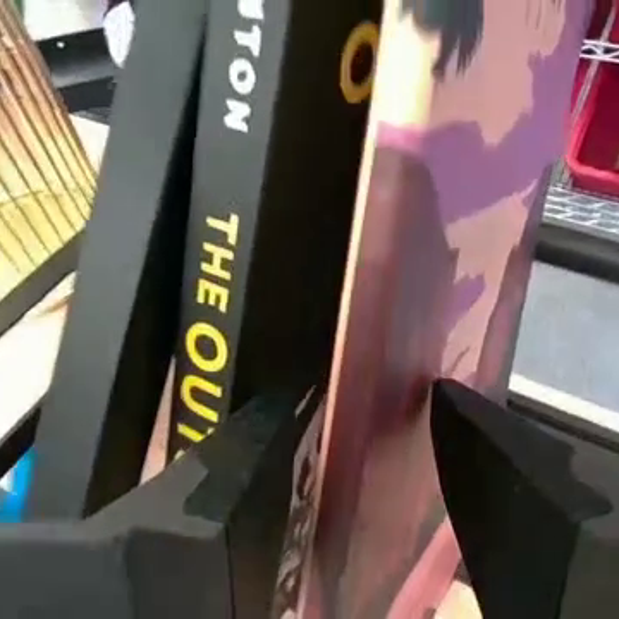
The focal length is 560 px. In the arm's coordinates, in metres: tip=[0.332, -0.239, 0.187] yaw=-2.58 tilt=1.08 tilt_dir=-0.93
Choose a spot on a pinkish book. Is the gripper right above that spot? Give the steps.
Pinkish book: at (432, 243)
Going straight down, the gripper lands at: (373, 404)
Error right in the picture ≈ 0.013 m
Error up in the picture ≈ 0.011 m
Picture right, in the arm's axes = (cos(yaw), sin(yaw)) = (cos(-2.58), sin(-2.58)) = (-0.846, -0.533)
Picture up, in the arm's axes = (-sin(yaw), cos(yaw)) = (0.533, -0.846)
Move = error right × picture right + error up × picture up = 0.013 × (-0.846, -0.533) + 0.011 × (0.533, -0.846) = (-0.005, -0.016) m
Goal = tip + move = (0.332, -0.239) + (-0.005, -0.016) = (0.327, -0.255) m
Length of the move = √((-0.005)² + (-0.016)²) = 0.017 m
Lined up (within 0.02 m)? 0.017 < 0.02, so yes
